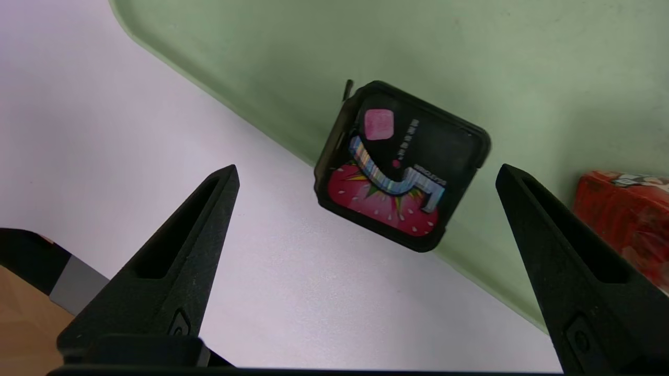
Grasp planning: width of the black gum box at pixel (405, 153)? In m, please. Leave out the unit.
0.043
